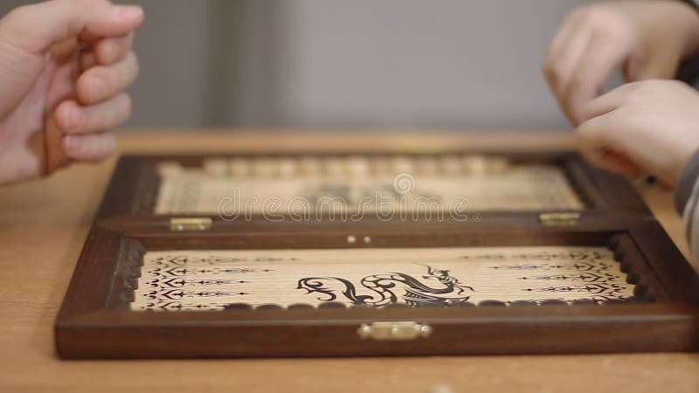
How much distance separates the camera from the metal clasp located at (394, 330)? Give it in m. Digits only. -> 0.697
how big is the metal clasp located at (394, 330) lengthwise
Give it in m. Digits only. -> 0.042
